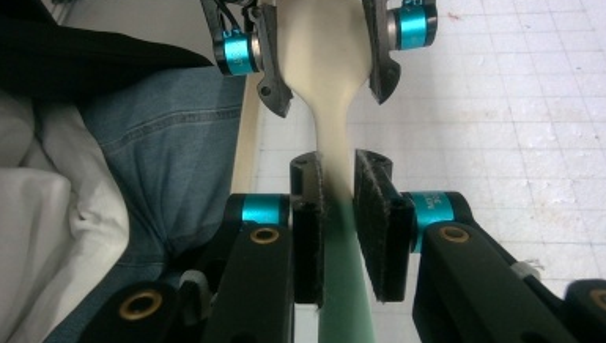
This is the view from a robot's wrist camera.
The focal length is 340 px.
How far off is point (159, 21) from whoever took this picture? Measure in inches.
Around 49.7 inches.
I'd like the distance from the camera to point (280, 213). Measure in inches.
Around 2.9 inches.
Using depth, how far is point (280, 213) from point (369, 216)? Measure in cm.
Around 2.2 centimetres.
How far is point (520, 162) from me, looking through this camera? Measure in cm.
Around 20.9 centimetres.
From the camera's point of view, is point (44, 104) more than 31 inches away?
Nope.
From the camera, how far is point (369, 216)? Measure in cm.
Around 8.2 centimetres.
